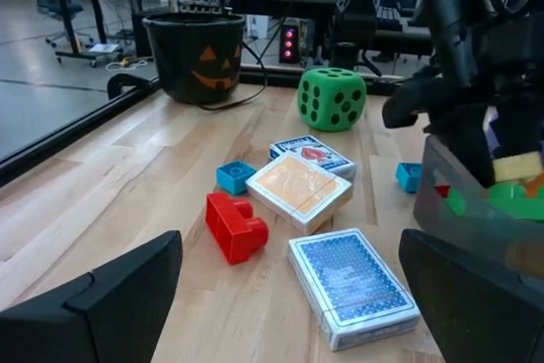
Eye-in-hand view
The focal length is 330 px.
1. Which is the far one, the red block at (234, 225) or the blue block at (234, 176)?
The blue block
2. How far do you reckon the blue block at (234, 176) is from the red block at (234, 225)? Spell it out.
Nine centimetres
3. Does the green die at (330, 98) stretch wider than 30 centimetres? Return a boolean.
False
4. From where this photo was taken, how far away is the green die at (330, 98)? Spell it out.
Forty-nine centimetres
